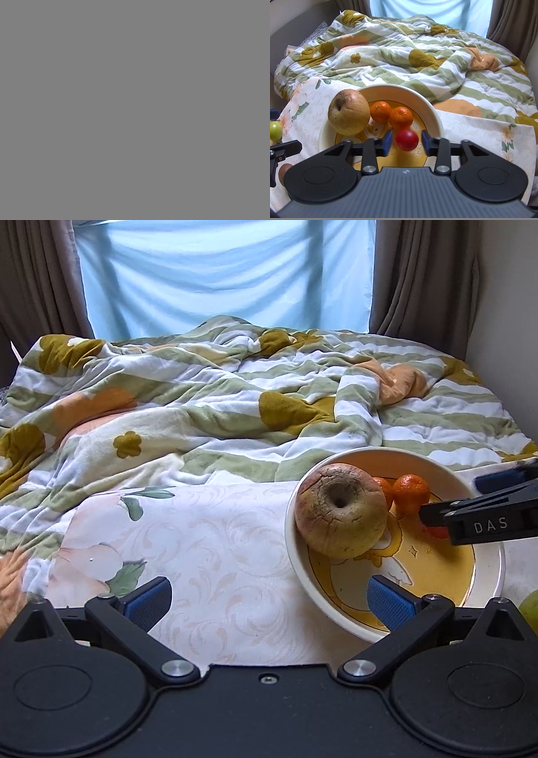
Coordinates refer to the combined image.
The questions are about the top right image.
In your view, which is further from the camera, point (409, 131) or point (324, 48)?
point (324, 48)

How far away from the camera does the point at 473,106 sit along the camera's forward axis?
396mm

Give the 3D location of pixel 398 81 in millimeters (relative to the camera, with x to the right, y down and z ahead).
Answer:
(-28, -93, 525)

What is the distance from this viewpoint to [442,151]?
0.08 m

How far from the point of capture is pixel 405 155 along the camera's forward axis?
0.579 feet

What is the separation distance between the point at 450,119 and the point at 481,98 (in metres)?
0.31

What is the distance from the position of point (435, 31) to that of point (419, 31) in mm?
118

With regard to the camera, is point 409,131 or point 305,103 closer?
point 409,131

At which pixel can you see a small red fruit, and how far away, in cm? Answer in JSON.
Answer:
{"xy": [407, 139], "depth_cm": 14.5}

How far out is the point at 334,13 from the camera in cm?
103.7

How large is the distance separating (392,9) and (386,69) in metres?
1.04

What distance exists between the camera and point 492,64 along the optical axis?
55.3 cm

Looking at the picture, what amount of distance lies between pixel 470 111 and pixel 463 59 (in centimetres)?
28.6

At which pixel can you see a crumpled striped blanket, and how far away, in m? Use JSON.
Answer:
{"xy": [421, 59], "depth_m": 0.548}

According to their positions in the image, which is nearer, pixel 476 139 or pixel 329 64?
pixel 476 139

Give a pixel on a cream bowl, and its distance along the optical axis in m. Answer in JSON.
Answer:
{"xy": [404, 90], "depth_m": 0.214}

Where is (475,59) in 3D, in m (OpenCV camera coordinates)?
(0.371, -0.230, 0.557)

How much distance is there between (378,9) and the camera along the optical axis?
1146mm

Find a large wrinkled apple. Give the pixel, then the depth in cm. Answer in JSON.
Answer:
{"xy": [349, 112], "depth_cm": 15.7}

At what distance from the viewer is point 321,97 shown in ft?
0.86

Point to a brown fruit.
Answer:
[284,171]

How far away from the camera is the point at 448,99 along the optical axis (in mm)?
441
